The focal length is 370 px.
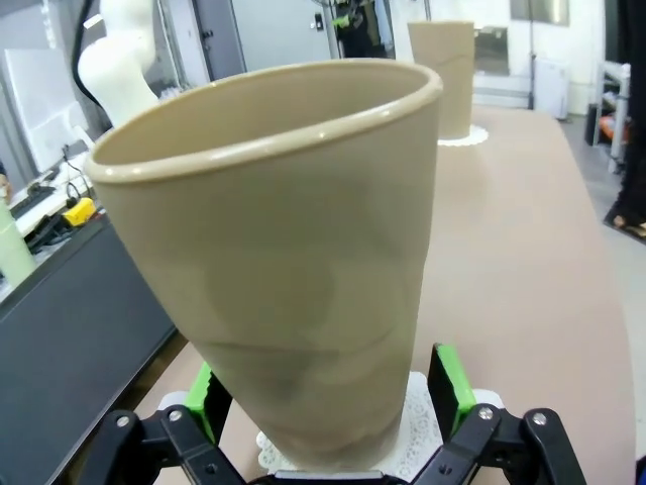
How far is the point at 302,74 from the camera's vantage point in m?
0.106

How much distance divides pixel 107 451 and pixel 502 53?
389.1 cm

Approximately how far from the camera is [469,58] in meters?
0.382

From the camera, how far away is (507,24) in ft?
8.943

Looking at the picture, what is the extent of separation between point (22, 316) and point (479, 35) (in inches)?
150.83

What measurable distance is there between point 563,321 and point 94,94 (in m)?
0.766

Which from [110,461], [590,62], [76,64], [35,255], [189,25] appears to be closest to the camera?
[110,461]

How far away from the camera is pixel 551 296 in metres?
0.213

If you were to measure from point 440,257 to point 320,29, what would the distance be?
3930mm

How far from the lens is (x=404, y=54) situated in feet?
10.859

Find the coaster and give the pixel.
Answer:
(430, 446)

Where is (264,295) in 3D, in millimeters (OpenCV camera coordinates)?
(-11, 8, 64)

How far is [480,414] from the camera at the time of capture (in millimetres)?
88

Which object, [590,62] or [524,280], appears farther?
[590,62]

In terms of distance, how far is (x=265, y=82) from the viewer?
0.106 meters

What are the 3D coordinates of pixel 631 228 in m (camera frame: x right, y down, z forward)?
(1.635, -0.126, 1.494)

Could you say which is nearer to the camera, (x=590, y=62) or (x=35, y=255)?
(x=35, y=255)

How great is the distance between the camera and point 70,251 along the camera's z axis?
1.193 ft
